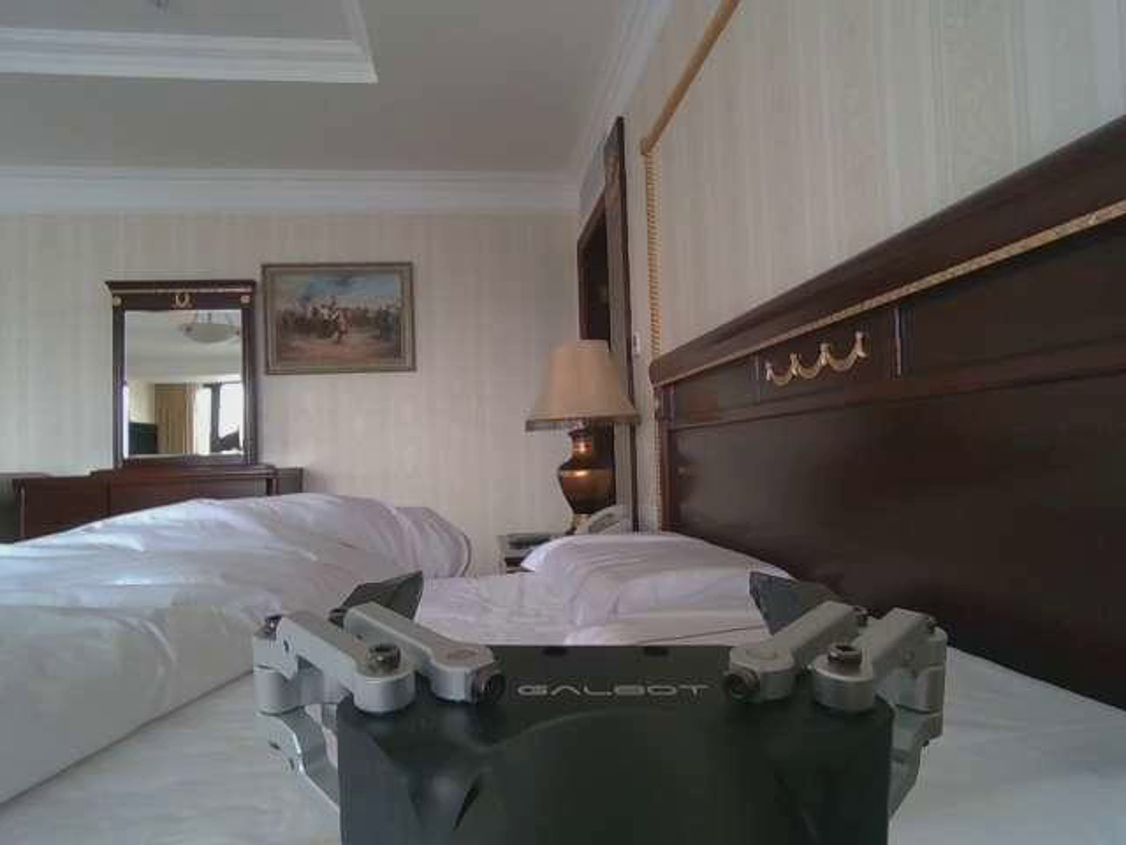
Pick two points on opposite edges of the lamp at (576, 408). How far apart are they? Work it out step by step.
True span ≈ 55.1 cm
Edges: (552, 352), (611, 487)
Span in the image = √((611 - 552)² + (487 - 352)²) = 147 px
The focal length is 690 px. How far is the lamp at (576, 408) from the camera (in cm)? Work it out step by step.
Distance = focal length × true span / span in the image = 690 × 55.1 / 147 = 258.6 cm
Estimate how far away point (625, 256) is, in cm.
277.3
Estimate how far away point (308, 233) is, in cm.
375.3
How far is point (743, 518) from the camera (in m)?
1.55
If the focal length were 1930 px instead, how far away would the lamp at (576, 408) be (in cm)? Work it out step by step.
Distance = focal length × true span / span in the image = 1930 × 55.1 / 147 = 723.4 cm
